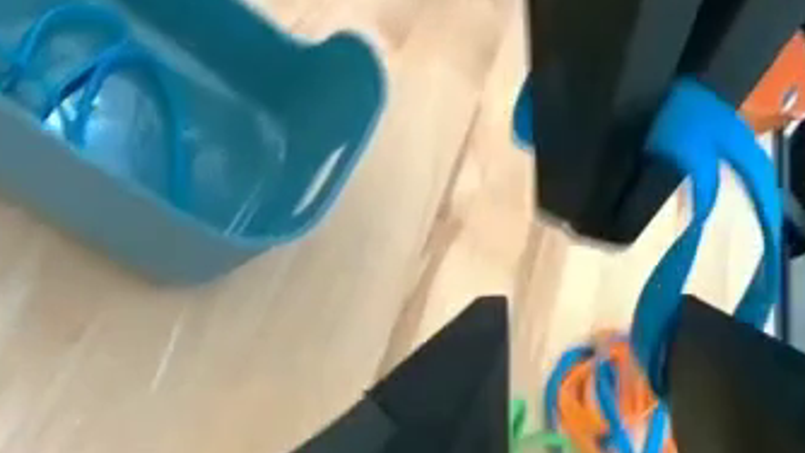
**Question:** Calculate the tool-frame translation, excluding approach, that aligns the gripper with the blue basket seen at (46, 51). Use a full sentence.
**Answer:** In the plane perpendicular to the gripper's axis, the tool must move to align with the blue basket by 6.6 inches left and 0.6 inches up.

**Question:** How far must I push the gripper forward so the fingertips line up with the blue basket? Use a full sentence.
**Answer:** In the pointing direction, the distance still to close between the jaws and the blue basket is 6.5 inches.

